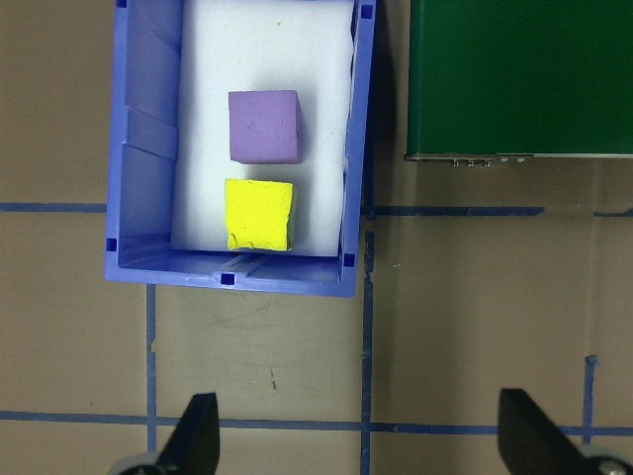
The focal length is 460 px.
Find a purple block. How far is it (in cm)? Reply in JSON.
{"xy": [264, 126], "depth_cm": 41.1}
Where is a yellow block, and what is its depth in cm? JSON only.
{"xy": [260, 214], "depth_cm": 41.4}
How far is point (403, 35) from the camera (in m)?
0.483
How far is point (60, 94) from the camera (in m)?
0.509
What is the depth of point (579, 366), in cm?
49.7
